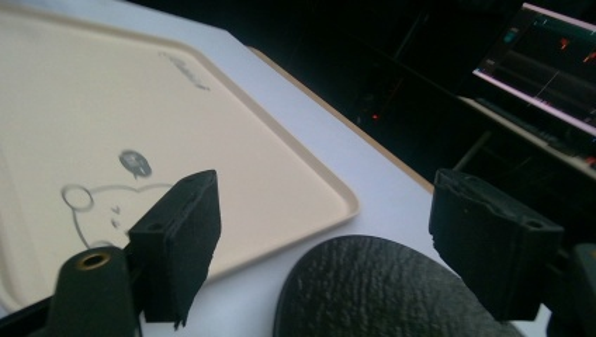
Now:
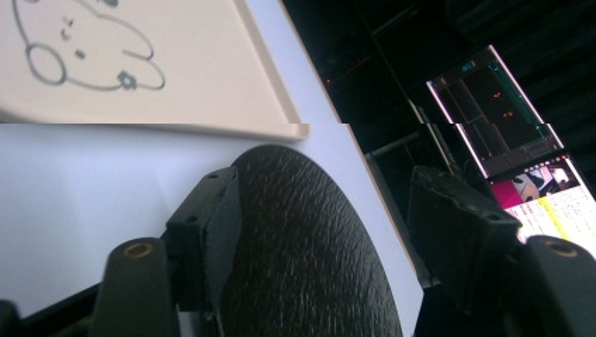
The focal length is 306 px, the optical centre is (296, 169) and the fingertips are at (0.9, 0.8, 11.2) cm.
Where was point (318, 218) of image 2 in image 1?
[403, 295]
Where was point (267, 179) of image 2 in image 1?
[327, 282]
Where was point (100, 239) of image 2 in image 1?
out of view
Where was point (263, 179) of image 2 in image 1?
[322, 285]
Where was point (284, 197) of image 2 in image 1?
[354, 291]
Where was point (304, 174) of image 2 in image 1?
[367, 255]
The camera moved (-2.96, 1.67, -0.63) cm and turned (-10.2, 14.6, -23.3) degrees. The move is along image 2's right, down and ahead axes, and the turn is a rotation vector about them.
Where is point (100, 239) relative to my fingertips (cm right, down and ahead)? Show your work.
Match in image 1: out of view, so can't triangulate
Depth: about 12.2 cm
Right of the camera = (x - centre x) * depth / focal length = (100 - 296) * 12.2 / 306 = -7.8 cm
Down from the camera = (y - centre y) * depth / focal length = (239 - 169) * 12.2 / 306 = 2.8 cm
Offset = (right, down, depth) - fingertips = (-7.8, 2.8, 12.2) - (0.9, 0.8, 11.2) = (-8.7, 2.0, 1.0) cm
If I closed now, would that point be between the fingertips? no
